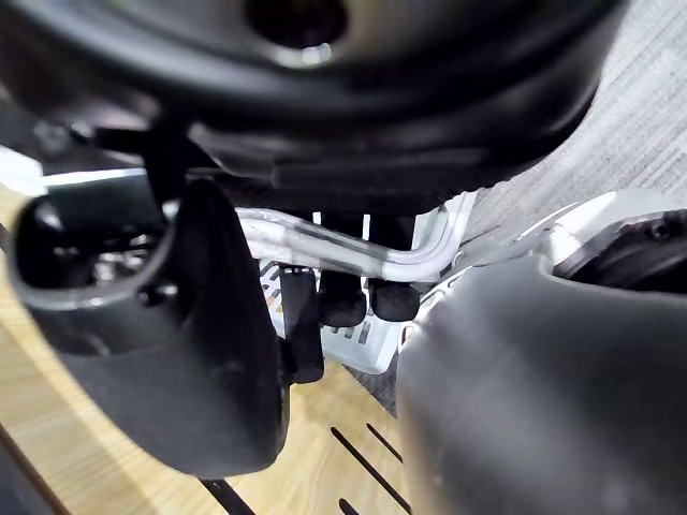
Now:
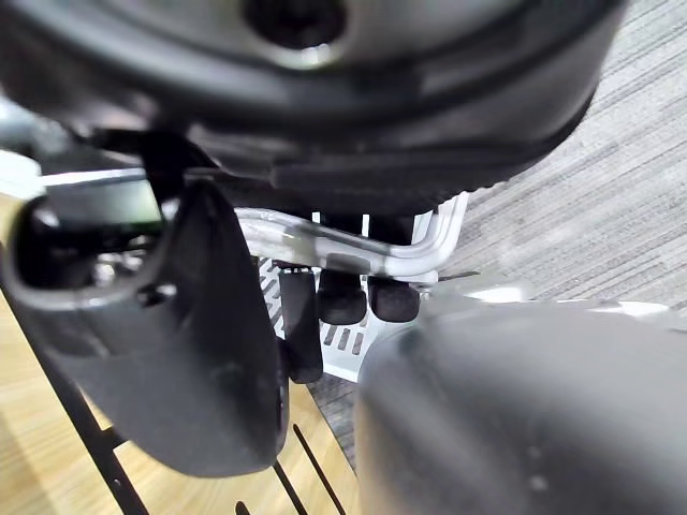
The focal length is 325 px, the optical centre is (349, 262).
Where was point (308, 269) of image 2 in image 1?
on the gripper
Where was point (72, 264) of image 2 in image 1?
on the gripper
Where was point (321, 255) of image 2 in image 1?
moved
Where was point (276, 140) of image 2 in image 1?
on the gripper
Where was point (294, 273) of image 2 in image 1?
on the gripper
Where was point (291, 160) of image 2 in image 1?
on the gripper
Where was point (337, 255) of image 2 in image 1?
moved
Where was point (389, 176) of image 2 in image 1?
on the gripper
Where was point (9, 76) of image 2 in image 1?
on the gripper
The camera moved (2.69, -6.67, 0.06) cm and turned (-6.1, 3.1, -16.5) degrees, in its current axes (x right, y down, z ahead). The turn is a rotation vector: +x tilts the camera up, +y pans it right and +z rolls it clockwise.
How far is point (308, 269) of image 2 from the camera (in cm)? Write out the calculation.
Same point in image 1: it moves with the camera, so can't triangulate
Depth by eye ≈ 11.8 cm
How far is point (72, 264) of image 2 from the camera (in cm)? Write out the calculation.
Same point in image 1: it moves with the camera, so can't triangulate
Depth by eye ≈ 5.0 cm
